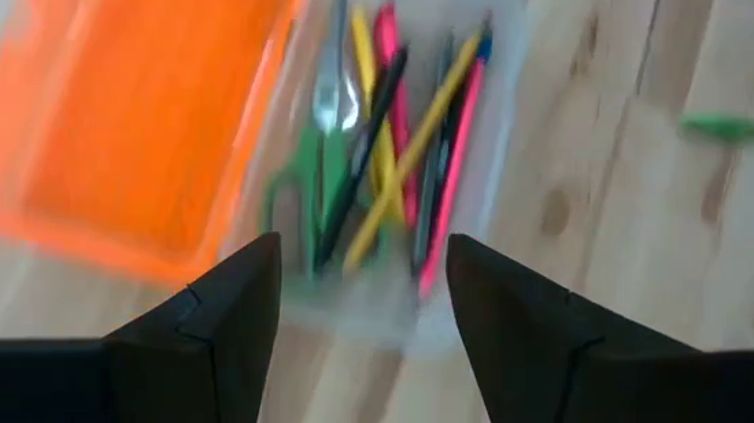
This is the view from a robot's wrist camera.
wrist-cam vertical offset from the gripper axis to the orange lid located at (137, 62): Up: 3.2 cm
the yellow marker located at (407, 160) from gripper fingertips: 16.4 cm
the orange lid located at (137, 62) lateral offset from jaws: Left: 12.6 cm
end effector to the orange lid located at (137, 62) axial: 17.6 cm
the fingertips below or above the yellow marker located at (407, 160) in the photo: Below
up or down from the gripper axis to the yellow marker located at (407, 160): Down
